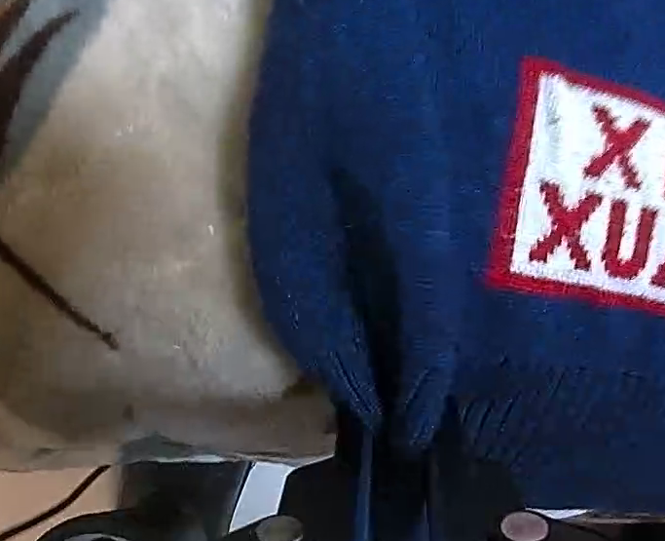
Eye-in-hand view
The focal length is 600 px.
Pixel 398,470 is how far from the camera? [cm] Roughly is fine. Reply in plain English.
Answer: The depth of pixel 398,470 is 10 cm.
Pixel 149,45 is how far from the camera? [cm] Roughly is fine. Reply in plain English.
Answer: The depth of pixel 149,45 is 10 cm.
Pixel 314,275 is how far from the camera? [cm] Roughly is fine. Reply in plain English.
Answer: The depth of pixel 314,275 is 10 cm.
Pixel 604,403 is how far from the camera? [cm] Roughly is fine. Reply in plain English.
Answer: The depth of pixel 604,403 is 11 cm.
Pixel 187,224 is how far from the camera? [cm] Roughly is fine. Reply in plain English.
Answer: The depth of pixel 187,224 is 10 cm.
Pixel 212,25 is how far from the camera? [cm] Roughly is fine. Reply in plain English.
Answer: The depth of pixel 212,25 is 10 cm.
